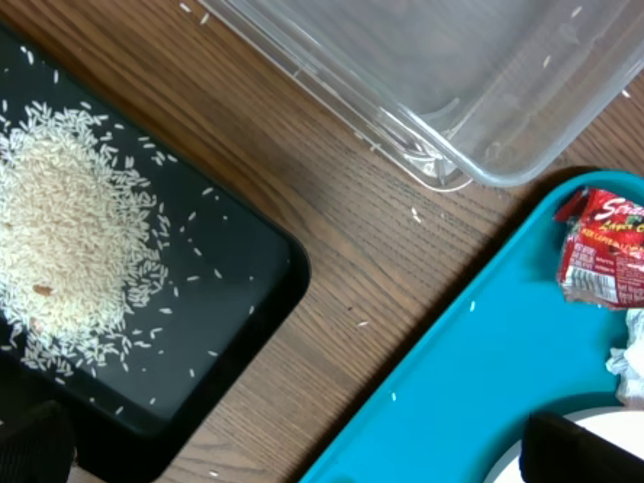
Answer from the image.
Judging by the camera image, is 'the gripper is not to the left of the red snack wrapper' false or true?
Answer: false
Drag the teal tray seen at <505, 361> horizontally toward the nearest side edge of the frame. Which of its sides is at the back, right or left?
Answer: left
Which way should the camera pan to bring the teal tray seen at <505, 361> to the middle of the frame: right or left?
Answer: right
